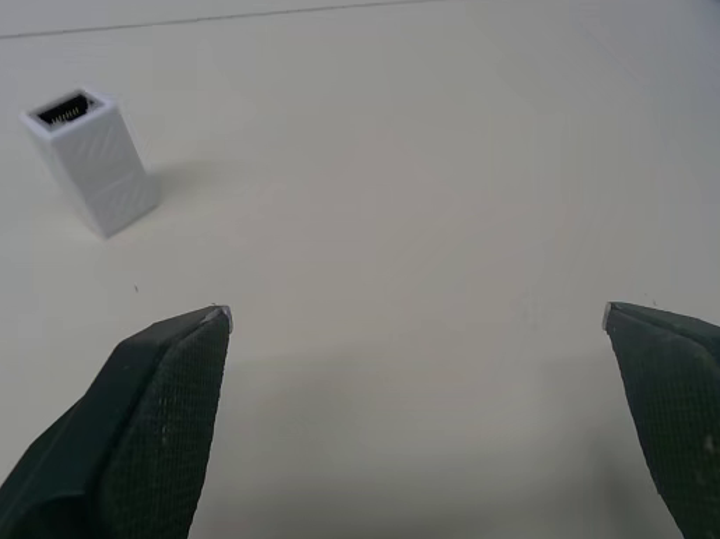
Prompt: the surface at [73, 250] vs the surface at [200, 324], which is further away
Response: The surface at [73, 250].

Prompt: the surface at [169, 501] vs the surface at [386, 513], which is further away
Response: The surface at [386, 513].

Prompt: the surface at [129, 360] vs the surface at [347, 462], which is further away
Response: The surface at [347, 462].

